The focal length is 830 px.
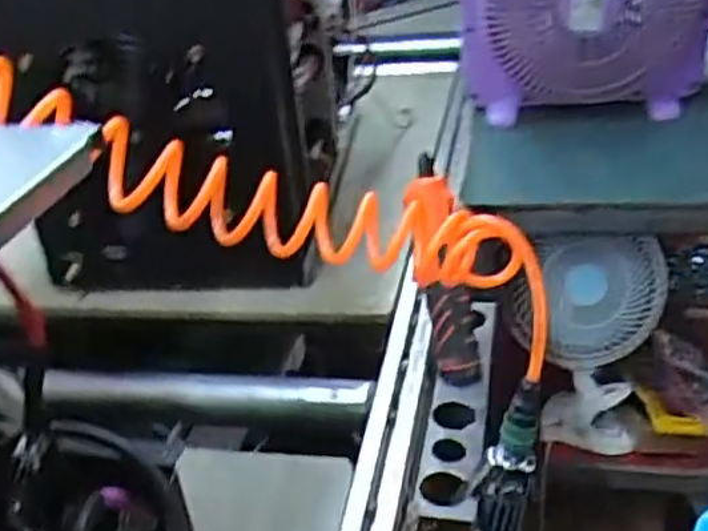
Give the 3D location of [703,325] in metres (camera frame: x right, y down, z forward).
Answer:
(0.550, 0.097, 1.300)

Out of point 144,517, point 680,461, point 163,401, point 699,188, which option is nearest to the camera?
point 144,517

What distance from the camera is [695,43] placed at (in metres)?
1.103

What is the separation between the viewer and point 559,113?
1.078 m

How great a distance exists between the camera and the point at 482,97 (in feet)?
3.762

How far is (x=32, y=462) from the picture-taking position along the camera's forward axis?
46.5cm

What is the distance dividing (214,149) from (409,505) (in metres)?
0.381

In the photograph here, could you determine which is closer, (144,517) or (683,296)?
(144,517)

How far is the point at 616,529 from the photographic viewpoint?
1171mm

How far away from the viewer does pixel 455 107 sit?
1.183 metres

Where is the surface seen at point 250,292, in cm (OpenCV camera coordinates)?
(-11.0, 3.0, 87.8)

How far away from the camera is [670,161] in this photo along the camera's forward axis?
1027 mm

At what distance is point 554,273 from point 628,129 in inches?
8.39

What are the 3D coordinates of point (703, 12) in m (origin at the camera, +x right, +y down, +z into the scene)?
(0.454, -0.326, 1.098)

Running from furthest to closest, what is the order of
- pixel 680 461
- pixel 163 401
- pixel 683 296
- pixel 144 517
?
pixel 683 296 > pixel 680 461 > pixel 163 401 > pixel 144 517

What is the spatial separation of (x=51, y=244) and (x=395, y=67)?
745 millimetres

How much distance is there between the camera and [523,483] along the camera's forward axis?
63.3cm

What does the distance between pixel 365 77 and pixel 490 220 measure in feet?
2.791

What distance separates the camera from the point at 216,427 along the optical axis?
785mm

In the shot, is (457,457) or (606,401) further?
(606,401)

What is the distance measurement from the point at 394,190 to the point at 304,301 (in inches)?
11.61

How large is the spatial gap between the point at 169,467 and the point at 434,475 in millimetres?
229
